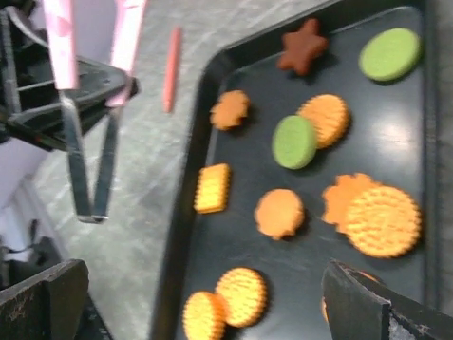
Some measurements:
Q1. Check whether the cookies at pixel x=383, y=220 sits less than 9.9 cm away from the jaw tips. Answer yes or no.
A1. No

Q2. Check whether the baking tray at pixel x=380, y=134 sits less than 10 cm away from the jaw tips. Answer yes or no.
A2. No

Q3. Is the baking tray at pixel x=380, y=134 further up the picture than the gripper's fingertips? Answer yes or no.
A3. Yes

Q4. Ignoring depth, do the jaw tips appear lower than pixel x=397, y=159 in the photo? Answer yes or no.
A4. Yes

